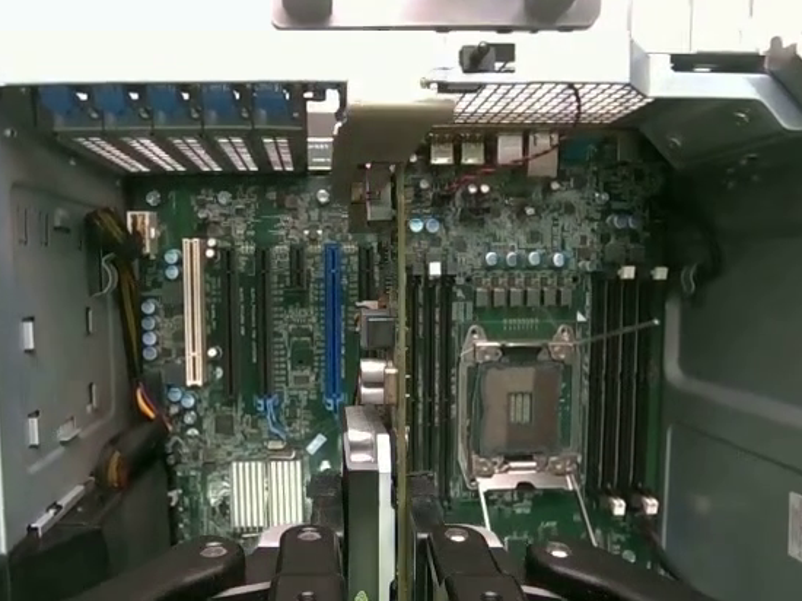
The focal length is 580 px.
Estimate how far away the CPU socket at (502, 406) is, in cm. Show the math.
Physical size ≈ 6.4 cm
Edges: (458, 406), (560, 406)
Apparent size = 560 - 458 = 102 px
Depth = focal length * physical size / apparent size = 580 * 6.4 / 102 = 36.4 cm
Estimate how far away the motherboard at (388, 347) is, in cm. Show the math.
Physical size ≈ 31.4 cm
Edges: (142, 347), (655, 347)
Apparent size = 655 - 142 = 513 px
Depth = focal length * physical size / apparent size = 580 * 31.4 / 513 = 35.5 cm
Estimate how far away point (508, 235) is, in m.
0.35
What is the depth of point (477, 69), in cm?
19.5
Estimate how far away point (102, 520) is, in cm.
24.5
